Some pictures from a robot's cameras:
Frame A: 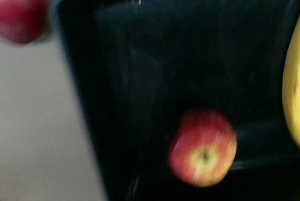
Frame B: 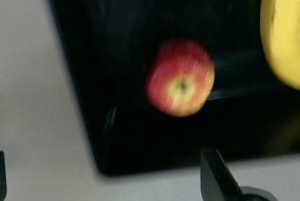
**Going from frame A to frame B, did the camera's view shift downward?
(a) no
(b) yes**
b

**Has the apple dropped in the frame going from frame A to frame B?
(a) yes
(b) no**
b

